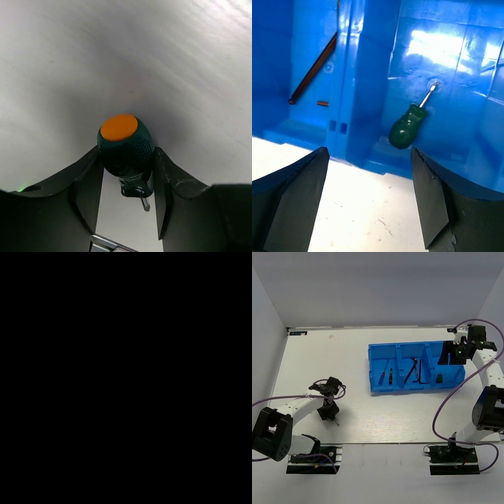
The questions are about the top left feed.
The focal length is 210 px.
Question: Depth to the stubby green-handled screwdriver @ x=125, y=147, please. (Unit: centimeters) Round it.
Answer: around 12 cm

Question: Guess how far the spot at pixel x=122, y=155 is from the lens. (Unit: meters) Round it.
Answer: around 0.12 m

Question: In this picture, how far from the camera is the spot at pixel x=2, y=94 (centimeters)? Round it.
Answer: around 14 cm

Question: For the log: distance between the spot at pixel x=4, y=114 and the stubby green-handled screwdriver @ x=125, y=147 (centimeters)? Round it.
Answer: around 9 cm

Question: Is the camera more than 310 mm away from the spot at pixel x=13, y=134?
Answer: no

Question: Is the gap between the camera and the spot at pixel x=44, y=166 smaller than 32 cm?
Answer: yes

